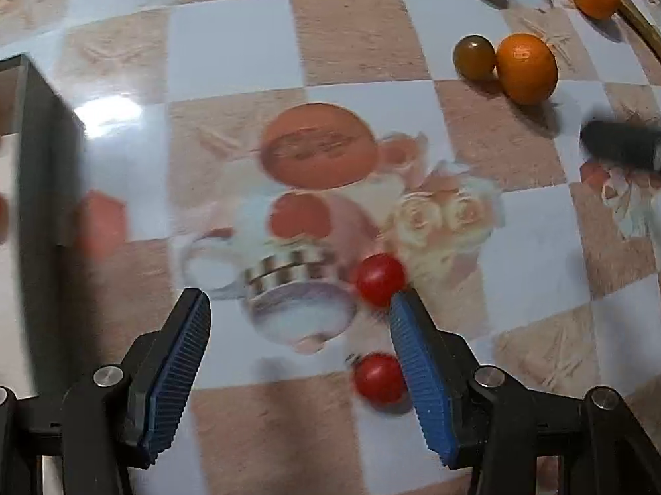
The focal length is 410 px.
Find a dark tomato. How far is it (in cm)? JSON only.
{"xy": [378, 374], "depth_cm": 13.7}
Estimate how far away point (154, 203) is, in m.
0.169
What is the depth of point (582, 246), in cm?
17.5
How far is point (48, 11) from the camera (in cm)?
19.8
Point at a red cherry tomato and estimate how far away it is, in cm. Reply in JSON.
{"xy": [378, 275], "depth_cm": 14.9}
